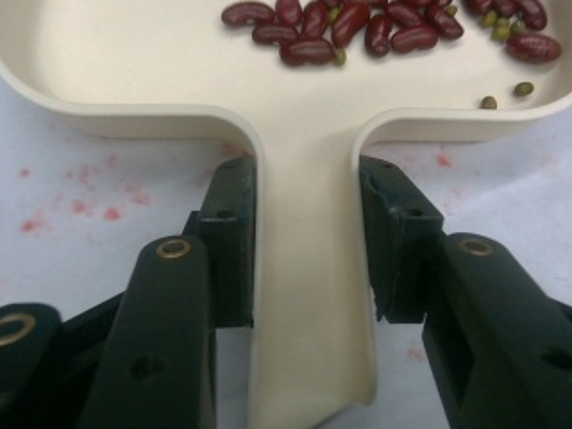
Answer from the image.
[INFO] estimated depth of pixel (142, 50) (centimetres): 11.8
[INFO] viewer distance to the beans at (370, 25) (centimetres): 11.8
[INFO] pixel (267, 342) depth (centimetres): 9.5
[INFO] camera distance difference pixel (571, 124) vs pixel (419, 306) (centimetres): 4.8
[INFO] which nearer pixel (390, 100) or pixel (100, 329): pixel (100, 329)
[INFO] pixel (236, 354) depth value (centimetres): 9.8
